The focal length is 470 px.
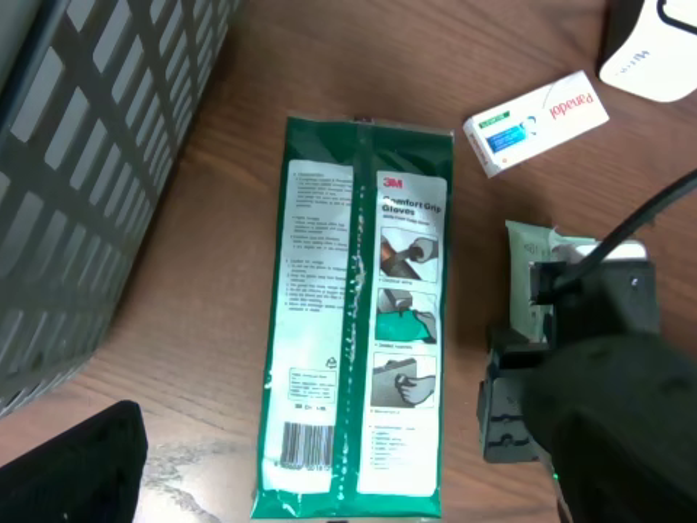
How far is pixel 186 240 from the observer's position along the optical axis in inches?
13.92

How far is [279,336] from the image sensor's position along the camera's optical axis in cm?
34.3

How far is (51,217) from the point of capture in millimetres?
159

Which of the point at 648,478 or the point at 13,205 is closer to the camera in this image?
the point at 648,478

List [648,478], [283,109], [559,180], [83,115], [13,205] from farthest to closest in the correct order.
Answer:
1. [559,180]
2. [283,109]
3. [83,115]
4. [13,205]
5. [648,478]

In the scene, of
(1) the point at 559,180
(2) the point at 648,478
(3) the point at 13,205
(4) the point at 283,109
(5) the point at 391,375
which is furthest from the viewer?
(1) the point at 559,180

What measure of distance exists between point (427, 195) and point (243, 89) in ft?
0.566

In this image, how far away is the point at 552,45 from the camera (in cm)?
44.2

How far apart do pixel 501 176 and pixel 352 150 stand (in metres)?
0.134

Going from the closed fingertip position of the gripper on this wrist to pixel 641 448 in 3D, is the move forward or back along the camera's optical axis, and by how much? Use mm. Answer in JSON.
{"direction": "back", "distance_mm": 23}

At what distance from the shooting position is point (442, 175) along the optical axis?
39.2 centimetres

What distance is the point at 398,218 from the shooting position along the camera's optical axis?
0.370 metres

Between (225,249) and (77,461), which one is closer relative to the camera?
(77,461)

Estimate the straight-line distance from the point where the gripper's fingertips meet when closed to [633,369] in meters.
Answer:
0.118

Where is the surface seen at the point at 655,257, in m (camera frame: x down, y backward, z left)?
(-0.003, -0.424, -0.278)

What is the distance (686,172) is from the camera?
445 millimetres

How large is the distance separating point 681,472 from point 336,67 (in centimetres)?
39.0

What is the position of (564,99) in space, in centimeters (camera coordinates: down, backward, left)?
(-13.9, -40.4, -18.5)

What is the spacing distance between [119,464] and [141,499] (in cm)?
28.2

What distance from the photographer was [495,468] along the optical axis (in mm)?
367

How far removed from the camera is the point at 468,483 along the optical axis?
1.185 feet

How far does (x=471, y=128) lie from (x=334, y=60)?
129mm

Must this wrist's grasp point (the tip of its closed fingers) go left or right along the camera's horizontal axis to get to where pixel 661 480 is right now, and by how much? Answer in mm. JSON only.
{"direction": "right", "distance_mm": 44}

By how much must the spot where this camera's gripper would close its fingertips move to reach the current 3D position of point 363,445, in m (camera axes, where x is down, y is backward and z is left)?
(0.097, -0.241, -0.012)

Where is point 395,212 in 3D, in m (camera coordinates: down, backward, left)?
(-0.038, -0.371, -0.037)

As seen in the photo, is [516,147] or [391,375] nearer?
[391,375]

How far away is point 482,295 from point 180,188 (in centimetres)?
25.5
